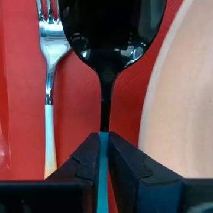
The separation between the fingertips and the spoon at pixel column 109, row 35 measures 5.5 cm.
